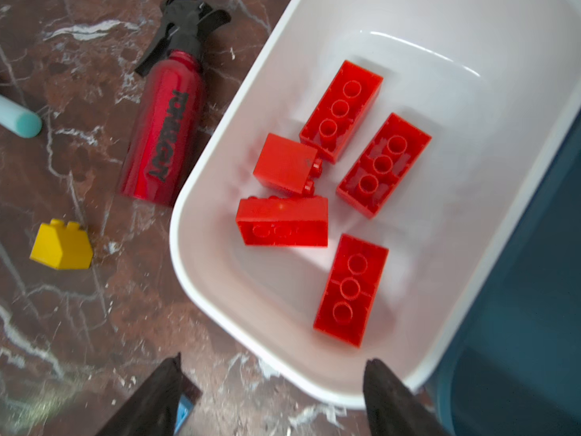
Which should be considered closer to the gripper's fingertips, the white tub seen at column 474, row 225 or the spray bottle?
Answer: The white tub.
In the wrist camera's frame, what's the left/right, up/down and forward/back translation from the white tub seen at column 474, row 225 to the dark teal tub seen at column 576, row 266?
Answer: Right by 8.2cm, down by 2.6cm, forward by 2.1cm.
